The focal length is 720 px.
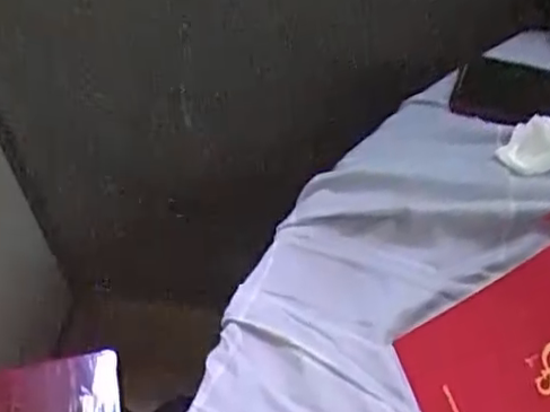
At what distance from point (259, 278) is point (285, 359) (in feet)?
0.251

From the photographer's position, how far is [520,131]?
1.956ft

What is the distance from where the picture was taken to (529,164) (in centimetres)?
57.3

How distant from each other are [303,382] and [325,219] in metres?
0.141

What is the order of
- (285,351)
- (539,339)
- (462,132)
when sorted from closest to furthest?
1. (539,339)
2. (285,351)
3. (462,132)

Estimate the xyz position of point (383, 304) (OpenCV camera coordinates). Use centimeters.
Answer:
(7.6, 6.9, 49.6)

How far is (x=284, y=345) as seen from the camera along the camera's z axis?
48.0cm

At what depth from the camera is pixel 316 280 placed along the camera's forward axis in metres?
0.515

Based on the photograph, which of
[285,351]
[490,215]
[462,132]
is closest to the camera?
[285,351]

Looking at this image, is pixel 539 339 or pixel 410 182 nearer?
pixel 539 339

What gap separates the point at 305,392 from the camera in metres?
0.460

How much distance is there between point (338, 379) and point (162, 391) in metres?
0.497

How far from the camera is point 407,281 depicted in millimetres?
508

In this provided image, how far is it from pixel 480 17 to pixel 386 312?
0.304 meters

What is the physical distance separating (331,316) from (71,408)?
425 millimetres

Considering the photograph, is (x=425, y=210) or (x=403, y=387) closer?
(x=403, y=387)

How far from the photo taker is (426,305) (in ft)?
1.606

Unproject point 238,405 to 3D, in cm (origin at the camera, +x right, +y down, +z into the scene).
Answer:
(-2.3, 12.9, 45.7)

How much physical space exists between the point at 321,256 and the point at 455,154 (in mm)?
154

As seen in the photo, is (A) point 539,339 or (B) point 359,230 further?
(B) point 359,230

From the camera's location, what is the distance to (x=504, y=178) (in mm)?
583

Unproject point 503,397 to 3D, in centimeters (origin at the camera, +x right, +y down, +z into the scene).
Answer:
(13.8, 11.7, 42.3)

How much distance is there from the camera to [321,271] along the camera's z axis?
20.56 inches
